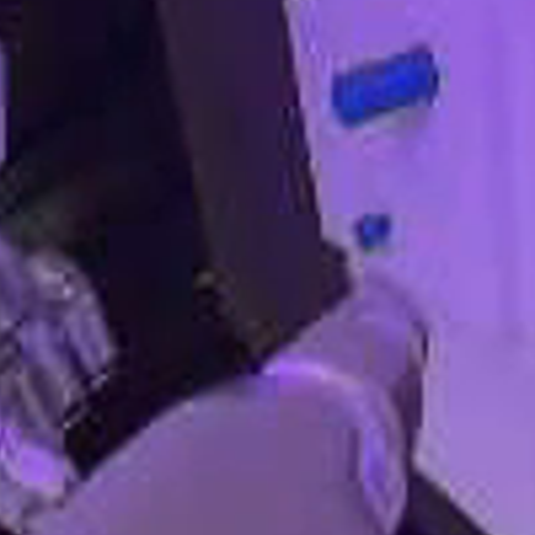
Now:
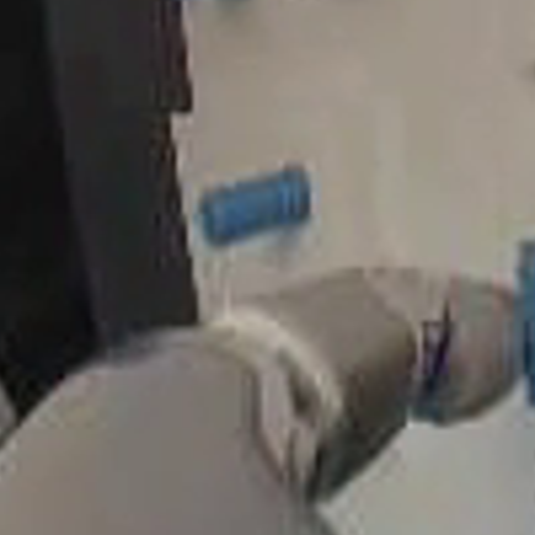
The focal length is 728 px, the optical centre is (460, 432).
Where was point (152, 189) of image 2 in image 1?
[266, 71]
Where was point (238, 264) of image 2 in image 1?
[366, 143]
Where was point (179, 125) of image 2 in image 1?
[294, 6]
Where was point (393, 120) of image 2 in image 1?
[524, 2]
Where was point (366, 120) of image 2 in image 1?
[496, 1]
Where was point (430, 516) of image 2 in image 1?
out of view
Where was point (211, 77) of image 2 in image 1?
out of view
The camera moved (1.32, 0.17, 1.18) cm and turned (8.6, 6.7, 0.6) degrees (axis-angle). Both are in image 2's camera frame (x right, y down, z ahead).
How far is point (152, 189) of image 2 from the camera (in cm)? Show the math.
In image 1: (266, 71)
Lens distortion: too large to triangulate
Depth by eye ~ 34.1 cm
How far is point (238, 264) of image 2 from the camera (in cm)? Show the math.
In image 1: (366, 143)
Lens distortion: too large to triangulate
Depth by eye ~ 29.2 cm
